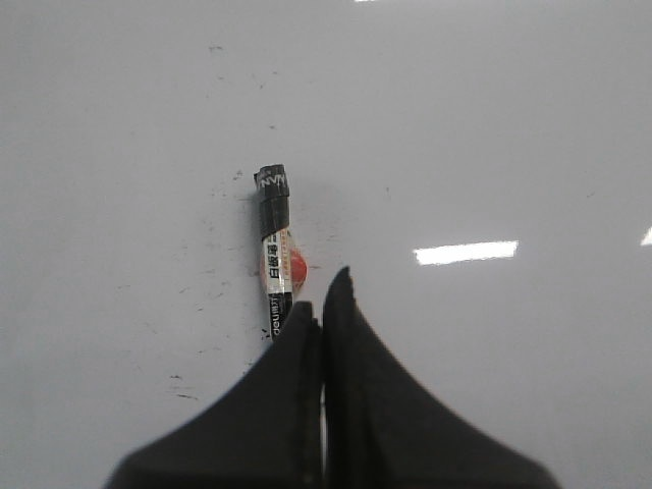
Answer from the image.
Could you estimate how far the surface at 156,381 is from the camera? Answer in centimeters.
32.2
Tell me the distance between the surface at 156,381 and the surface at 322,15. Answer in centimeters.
27.9
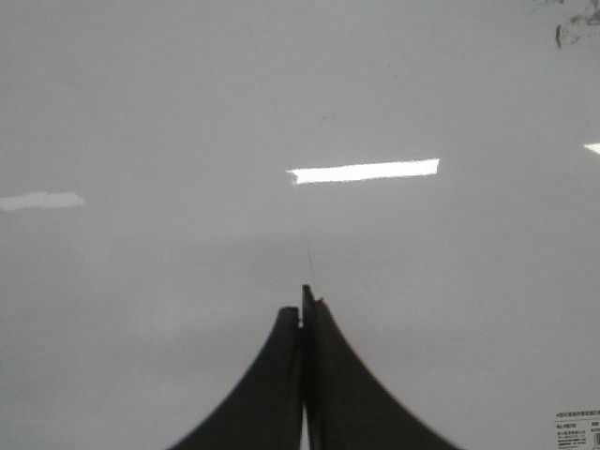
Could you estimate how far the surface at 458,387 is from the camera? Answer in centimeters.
28.9
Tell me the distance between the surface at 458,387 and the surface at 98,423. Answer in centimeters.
23.7
